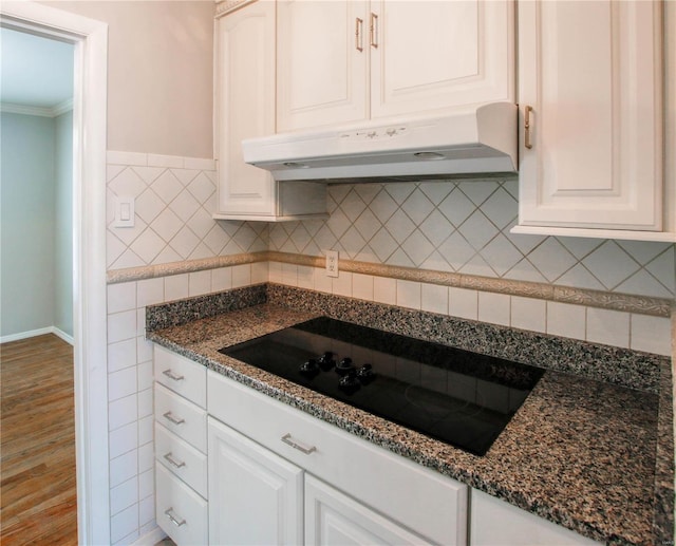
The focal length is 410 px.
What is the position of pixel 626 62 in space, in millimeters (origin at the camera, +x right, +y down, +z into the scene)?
(593, -432, 849)

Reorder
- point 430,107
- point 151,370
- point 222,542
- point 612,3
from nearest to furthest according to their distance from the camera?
point 612,3 < point 430,107 < point 222,542 < point 151,370

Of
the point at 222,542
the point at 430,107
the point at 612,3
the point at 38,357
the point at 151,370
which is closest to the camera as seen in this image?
the point at 612,3

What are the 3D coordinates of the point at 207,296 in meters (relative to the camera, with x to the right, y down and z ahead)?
(-0.57, 0.10, 1.81)

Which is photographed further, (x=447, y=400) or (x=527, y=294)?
(x=527, y=294)

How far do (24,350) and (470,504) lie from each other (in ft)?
15.1

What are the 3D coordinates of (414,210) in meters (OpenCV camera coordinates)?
(0.28, -0.23, 1.52)

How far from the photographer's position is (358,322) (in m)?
1.72

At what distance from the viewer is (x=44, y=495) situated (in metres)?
1.98

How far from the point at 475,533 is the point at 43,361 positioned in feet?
13.6

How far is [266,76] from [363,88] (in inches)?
19.0

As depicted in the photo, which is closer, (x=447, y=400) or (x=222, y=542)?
(x=447, y=400)

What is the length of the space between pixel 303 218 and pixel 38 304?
413 centimetres

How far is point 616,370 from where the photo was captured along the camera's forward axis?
1142mm

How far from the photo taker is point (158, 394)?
1.62m

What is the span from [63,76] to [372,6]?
3.20 metres

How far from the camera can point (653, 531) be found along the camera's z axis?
621 millimetres

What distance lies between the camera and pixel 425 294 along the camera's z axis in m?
1.52

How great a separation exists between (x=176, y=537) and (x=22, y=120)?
14.7 ft

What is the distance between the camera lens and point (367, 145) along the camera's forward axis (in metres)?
1.08

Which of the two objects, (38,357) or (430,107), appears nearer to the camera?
(430,107)

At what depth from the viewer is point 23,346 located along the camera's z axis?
411 cm

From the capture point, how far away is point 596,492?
71 centimetres
